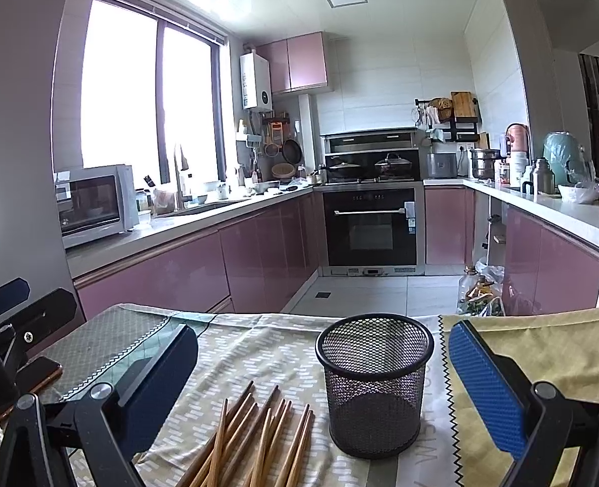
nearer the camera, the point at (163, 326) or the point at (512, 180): the point at (163, 326)
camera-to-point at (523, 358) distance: 0.278 metres
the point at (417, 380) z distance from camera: 0.195 metres
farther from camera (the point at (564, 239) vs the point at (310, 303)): the point at (310, 303)
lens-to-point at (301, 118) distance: 3.003 metres
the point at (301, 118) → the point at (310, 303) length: 1.881 metres
